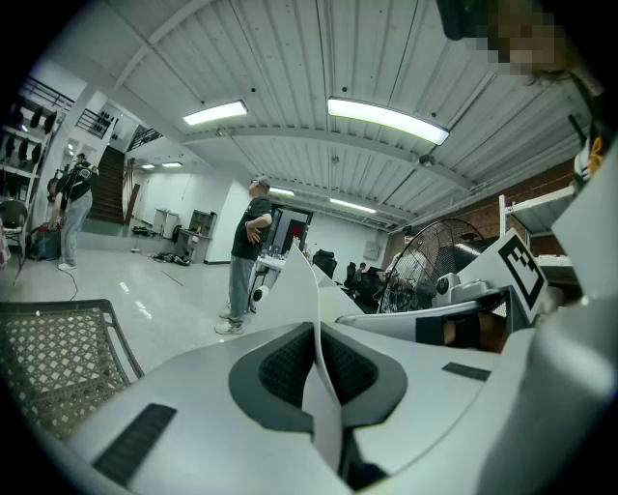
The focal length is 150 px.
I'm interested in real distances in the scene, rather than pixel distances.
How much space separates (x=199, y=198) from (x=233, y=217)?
1.232 metres

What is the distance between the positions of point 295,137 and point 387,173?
6.074ft

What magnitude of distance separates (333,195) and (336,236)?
1352mm

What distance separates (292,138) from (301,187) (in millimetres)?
2057

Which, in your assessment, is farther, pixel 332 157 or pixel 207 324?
pixel 332 157

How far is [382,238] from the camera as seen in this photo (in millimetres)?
4621

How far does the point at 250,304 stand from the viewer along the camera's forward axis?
2.072 metres

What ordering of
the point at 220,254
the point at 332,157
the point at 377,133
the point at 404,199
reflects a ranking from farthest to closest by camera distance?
the point at 220,254 > the point at 404,199 > the point at 332,157 > the point at 377,133

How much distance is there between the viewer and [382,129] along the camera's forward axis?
1.582 metres

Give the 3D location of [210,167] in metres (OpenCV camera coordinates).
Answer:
(-3.202, -2.574, 3.670)

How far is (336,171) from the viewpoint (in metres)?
3.055

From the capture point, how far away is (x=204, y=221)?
11.526 ft

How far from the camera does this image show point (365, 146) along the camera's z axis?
187.6 cm

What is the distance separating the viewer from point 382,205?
385.2 centimetres

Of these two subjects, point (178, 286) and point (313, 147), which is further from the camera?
point (313, 147)

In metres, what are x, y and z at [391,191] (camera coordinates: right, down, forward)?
(1.842, -1.366, 3.063)

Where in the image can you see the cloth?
[307, 291]

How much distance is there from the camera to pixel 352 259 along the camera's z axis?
15.456 feet
